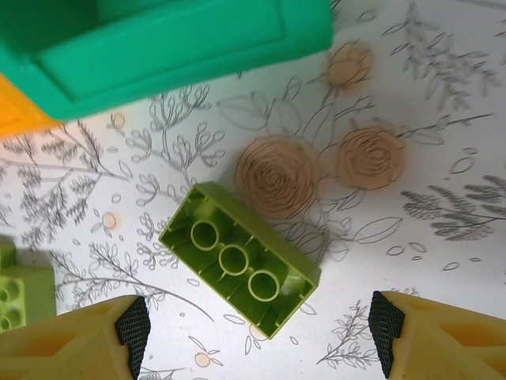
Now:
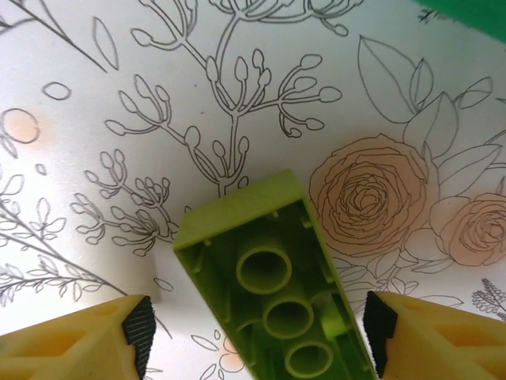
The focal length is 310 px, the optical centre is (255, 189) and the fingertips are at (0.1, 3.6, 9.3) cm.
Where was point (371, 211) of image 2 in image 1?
[280, 183]
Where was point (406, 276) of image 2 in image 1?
[337, 216]
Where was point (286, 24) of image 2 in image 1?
[184, 119]
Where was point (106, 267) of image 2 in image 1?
[162, 282]
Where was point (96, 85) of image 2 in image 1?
[128, 188]
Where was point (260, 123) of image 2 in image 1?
[195, 167]
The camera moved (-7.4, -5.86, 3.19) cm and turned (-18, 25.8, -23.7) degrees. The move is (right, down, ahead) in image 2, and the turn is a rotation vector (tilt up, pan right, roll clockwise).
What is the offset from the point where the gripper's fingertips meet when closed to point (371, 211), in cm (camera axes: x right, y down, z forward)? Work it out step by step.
In image 1: (280, 183)
Lens distortion: small
Without the rotation = (280, 183) rotated by (18, -25.8, 23.7) degrees = (158, 60)
Shift in x = 158 − 371 = -213 px
Pixels from centre = 158 − 255 = -97 px
Depth = (focal length × move right − pixels from centre × move ahead) / shift = (310 × (-7.4) − (-97) × 3.19) / (-213) = (-2294 − (-309.43)) / (-213) = -1984.57 / (-213) = 9.3 cm
Right of the camera = (x − centre x) × depth / focal length = (371 − 255) × 9.3 / 310 = 3.5 cm
Down from the camera = (y − centre y) × depth / focal length = (211 − 189) × 9.3 / 310 = 0.7 cm
From the fingertips = (right, down, depth) − fingertips = (3.5, 0.7, 9.3) − (0.1, 3.6, 9.3) = (3.4, -2.9, 0.0) cm
Between the fingers? no
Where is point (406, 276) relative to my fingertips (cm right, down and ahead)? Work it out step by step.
In image 1: (337, 216)
Lens distortion: small
Without the rotation = (337, 216) rotated by (18, -25.8, 23.7) degrees = (201, 121)
Shift in x = 201 − 406 = -205 px
Pixels from centre = 201 − 255 = -54 px
Depth = (focal length × move right − pixels from centre × move ahead) / shift = (310 × (-7.4) − (-54) × 3.19) / (-205) = (-2294 − (-172.26)) / (-205) = -2121.74 / (-205) = 10.3 cm
Right of the camera = (x − centre x) × depth / focal length = (406 − 255) × 10.3 / 310 = 5.0 cm
Down from the camera = (y − centre y) × depth / focal length = (276 − 189) × 10.3 / 310 = 2.9 cm
From the fingertips = (right, down, depth) − fingertips = (5.0, 2.9, 10.3) − (0.1, 3.6, 9.3) = (4.9, -0.7, 1.0) cm
Between the fingers? maybe
